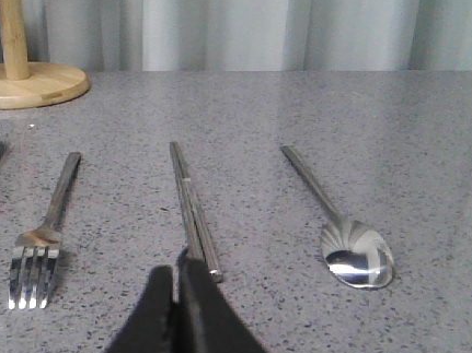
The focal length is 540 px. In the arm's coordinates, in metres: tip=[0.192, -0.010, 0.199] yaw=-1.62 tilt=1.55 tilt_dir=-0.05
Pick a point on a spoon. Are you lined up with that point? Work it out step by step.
Spoon: at (356, 255)
Spot straight below the gripper: below the image
Error right in the image ≈ 0.095 m
Error up in the image ≈ 0.159 m
Image right, in the arm's axes = (cos(yaw), sin(yaw)) = (cos(-1.62), sin(-1.62)) = (-0.049, -0.999)
Image up, in the arm's axes = (-sin(yaw), cos(yaw)) = (0.999, -0.049)
Move = error right · image right + error up · image up = 0.095 · (-0.049, -0.999) + 0.159 · (0.999, -0.049) = (0.154, -0.103) m
New position = tip + move = (0.192, -0.010) + (0.154, -0.103) = (0.346, -0.113) m
Length of the move = √(0.154² + (-0.103)²) = 0.185 m
Lined up (within 0.02 m)? 0.185 ≥ 0.02, so no
